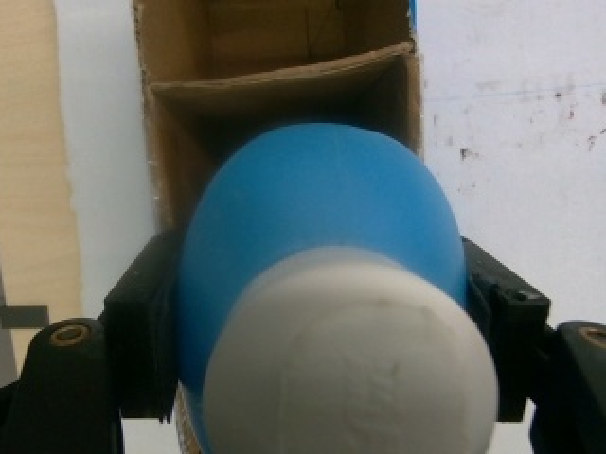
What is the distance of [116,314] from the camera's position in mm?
69

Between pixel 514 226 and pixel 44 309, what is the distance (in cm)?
39.3

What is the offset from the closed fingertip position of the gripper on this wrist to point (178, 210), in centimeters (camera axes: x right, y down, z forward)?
(-5.1, -1.4, 5.4)

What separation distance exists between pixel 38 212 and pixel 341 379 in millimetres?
365

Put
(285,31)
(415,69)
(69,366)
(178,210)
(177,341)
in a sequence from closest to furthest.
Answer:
(69,366), (177,341), (415,69), (178,210), (285,31)

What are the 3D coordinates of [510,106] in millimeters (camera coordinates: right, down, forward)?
(150, -88, 313)

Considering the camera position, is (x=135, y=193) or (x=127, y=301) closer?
(x=127, y=301)

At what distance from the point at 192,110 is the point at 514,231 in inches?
10.05

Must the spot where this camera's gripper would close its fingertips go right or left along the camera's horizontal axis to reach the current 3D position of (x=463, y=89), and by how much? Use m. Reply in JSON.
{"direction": "right", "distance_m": 0.117}

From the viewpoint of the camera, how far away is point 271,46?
30.0 cm

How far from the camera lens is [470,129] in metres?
0.31

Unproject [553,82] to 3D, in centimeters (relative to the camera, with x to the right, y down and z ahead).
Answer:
(17.9, -10.4, 31.1)

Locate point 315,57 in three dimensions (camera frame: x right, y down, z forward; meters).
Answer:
(0.008, -0.124, 0.302)

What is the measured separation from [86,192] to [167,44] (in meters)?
0.20

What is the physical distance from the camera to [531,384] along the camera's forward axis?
0.262 ft

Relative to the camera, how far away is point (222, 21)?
29.6cm

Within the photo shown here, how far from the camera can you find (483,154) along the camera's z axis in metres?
0.32

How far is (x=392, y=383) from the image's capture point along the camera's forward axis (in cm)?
5.3

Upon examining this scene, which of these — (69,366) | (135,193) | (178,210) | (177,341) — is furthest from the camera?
(135,193)

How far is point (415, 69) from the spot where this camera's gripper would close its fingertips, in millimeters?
82

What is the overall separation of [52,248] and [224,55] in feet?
0.72

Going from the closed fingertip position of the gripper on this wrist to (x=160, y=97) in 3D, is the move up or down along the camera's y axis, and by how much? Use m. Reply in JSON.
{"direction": "up", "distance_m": 0.057}

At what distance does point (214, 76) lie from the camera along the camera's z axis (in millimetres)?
300

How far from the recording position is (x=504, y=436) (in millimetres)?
339

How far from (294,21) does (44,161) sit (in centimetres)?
23.3

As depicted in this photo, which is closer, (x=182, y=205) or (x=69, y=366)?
(x=69, y=366)

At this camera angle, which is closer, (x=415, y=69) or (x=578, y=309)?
(x=415, y=69)
